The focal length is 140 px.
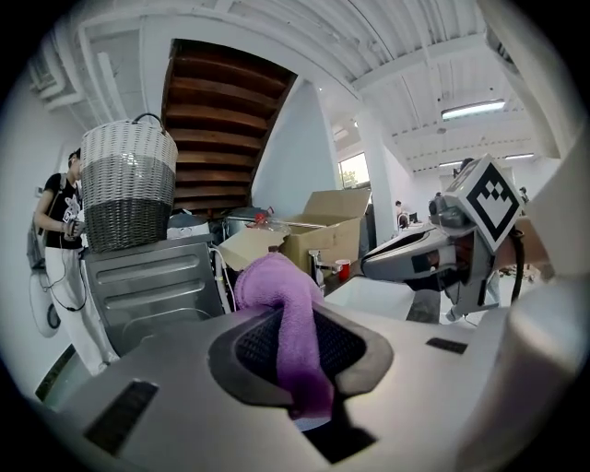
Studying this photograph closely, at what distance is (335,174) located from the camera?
1123 mm

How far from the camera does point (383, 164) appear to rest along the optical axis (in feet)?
4.780

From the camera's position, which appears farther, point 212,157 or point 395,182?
point 395,182

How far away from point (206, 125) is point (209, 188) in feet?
2.927

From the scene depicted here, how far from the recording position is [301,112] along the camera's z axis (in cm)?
120.3

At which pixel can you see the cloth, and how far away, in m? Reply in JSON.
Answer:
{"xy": [277, 296], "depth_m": 0.087}

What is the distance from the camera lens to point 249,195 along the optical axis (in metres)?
2.240

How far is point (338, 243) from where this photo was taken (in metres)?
0.724

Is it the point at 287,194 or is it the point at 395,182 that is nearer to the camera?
the point at 287,194

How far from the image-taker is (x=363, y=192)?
3.072 feet

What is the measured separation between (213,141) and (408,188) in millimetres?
6203

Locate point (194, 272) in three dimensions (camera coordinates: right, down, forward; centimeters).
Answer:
(-37.6, 13.1, 43.7)

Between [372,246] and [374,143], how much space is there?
1373mm

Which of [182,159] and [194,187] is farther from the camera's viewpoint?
[194,187]

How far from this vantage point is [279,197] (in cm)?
172.6

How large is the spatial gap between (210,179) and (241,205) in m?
0.717

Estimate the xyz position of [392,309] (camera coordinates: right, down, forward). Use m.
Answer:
(0.312, 0.236, 0.371)

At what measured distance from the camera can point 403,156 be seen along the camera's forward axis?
10.332 feet
